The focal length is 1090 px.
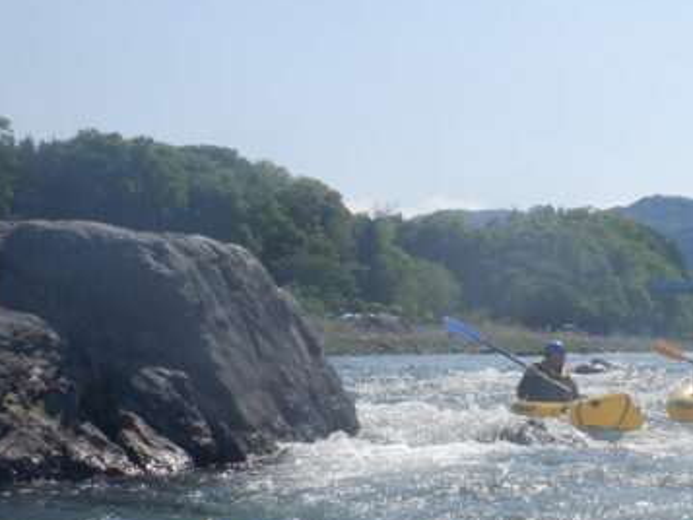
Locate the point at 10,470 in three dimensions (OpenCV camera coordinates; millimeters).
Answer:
(-2758, 1767, 9369)

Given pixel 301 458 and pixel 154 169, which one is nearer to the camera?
pixel 301 458

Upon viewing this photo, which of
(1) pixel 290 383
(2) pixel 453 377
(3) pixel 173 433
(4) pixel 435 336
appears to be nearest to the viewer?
(3) pixel 173 433

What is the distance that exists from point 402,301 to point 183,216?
16.2 meters

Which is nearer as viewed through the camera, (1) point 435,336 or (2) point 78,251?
(2) point 78,251

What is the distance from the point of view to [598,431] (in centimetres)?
1350

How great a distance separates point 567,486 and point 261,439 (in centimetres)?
347

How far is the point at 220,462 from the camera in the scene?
10574mm

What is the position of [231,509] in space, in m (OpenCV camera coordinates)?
(-0.84, 1.84, 8.07)

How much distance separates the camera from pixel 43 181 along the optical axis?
78.2 meters

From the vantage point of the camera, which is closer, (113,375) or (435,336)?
(113,375)

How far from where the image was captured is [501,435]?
12.6m

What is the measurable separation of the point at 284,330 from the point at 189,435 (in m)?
2.76

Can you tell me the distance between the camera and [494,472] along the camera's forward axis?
991 cm

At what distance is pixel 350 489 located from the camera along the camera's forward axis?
895 centimetres

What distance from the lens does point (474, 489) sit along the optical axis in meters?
8.87

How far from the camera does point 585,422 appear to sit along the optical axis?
13642 millimetres

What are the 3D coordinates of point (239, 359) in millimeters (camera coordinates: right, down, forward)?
(-1108, 1065, 11659)

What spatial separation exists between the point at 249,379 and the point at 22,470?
2.86 metres

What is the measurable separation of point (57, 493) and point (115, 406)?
1.80 metres

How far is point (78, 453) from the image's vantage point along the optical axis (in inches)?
385

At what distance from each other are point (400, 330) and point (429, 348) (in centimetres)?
532

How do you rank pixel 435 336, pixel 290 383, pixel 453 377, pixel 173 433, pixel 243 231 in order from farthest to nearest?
pixel 243 231
pixel 435 336
pixel 453 377
pixel 290 383
pixel 173 433
